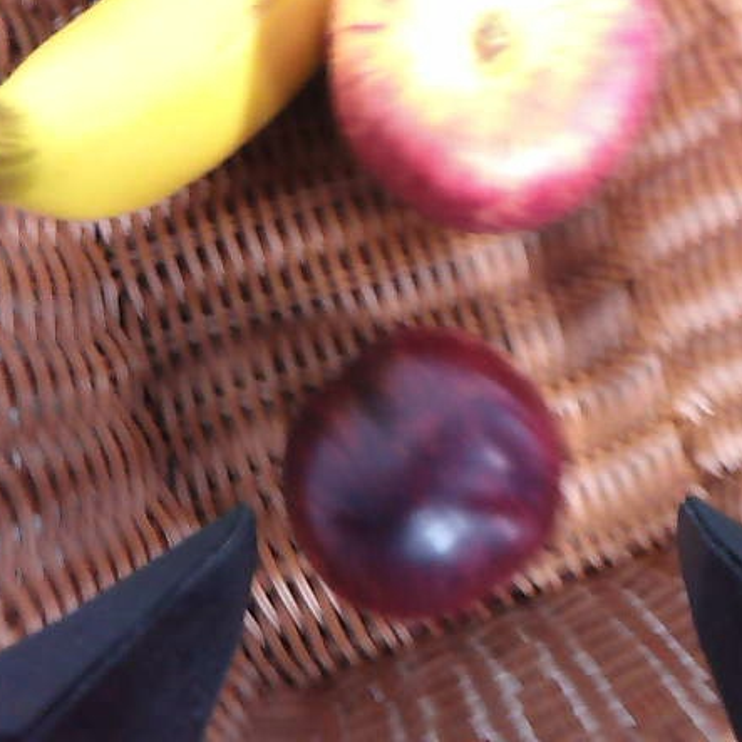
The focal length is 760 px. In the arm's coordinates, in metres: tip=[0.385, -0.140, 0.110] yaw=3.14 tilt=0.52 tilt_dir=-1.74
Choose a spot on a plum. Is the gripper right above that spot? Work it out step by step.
Plum: pixel (426, 471)
Going straight down, the gripper lands at: (468, 517)
Gap right in the image ≈ -0.007 m
Gap up in the image ≈ 0.008 m
Image right, in the arm's axes = (cos(yaw), sin(yaw)) = (cos(3.14), sin(3.14)) = (-1.000, 0.002)
Image up, in the arm's axes = (-sin(yaw), cos(yaw)) = (-0.002, -1.000)
Move = gap right · image right + gap up · image up = -0.007 · (-1.000, 0.002) + 0.008 · (-0.002, -1.000) = (0.007, -0.008) m
Target = tip + move = (0.385, -0.140) + (0.007, -0.008) = (0.392, -0.148) m
Length of the move = √(0.007² + (-0.008)²) = 0.011 m
Lined up (within 0.02 m)? 0.011 < 0.02, so yes
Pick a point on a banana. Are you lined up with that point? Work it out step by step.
Banana: pixel (141, 89)
Going straight down, the gripper lands at: (468, 517)
Gap right in the image ≈ -0.061 m
Gap up in the image ≈ 0.081 m
Image right, in the arm's axes = (cos(yaw), sin(yaw)) = (cos(3.14), sin(3.14)) = (-1.000, 0.002)
Image up, in the arm's axes = (-sin(yaw), cos(yaw)) = (-0.002, -1.000)
Move = gap right · image right + gap up · image up = -0.061 · (-1.000, 0.002) + 0.081 · (-0.002, -1.000) = (0.061, -0.081) m
Target = tip + move = (0.385, -0.140) + (0.061, -0.081) = (0.446, -0.221) m
Length of the move = √(0.061² + (-0.081)²) = 0.101 m
Lined up (within 0.02 m)? 0.101 ≥ 0.02, so no
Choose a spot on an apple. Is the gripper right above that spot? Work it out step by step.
Apple: pixel (494, 74)
Going straight down, the gripper lands at: (468, 517)
Gap right in the image ≈ 0.005 m
Gap up in the image ≈ 0.082 m
Image right, in the arm's axes = (cos(yaw), sin(yaw)) = (cos(3.14), sin(3.14)) = (-1.000, 0.002)
Image up, in the arm's axes = (-sin(yaw), cos(yaw)) = (-0.002, -1.000)
Move = gap right · image right + gap up · image up = 0.005 · (-1.000, 0.002) + 0.082 · (-0.002, -1.000) = (-0.005, -0.082) m
Target = tip + move = (0.385, -0.140) + (-0.005, -0.082) = (0.380, -0.222) m
Length of the move = √((-0.005)² + (-0.082)²) = 0.082 m
Lined up (within 0.02 m)? 0.082 ≥ 0.02, so no
